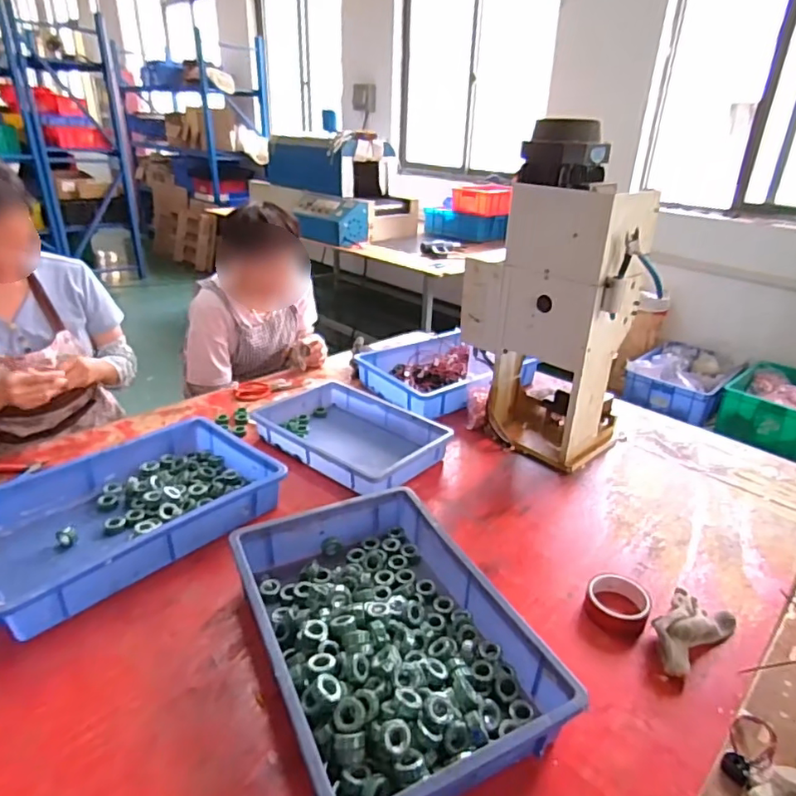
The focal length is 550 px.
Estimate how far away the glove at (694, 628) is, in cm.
74.8
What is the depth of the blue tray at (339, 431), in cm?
118.9
